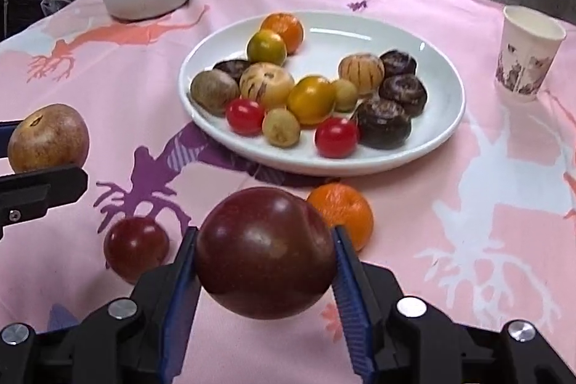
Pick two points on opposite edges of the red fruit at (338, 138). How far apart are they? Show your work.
Physical span ≈ 3.2 cm
Edge pixels: (314, 138), (358, 138)
Span in pixels = 358 − 314 = 44 px
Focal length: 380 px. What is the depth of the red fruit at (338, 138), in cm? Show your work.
Distance from the camera = focal length × physical span ÷ span in pixels = 380 × 3.2 ÷ 44 = 27.6 cm
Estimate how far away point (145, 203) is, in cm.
25.9
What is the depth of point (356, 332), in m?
0.077
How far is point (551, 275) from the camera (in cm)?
18.7
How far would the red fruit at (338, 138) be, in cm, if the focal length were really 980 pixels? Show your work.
Distance from the camera = focal length × physical span ÷ span in pixels = 980 × 3.2 ÷ 44 = 71.3 cm
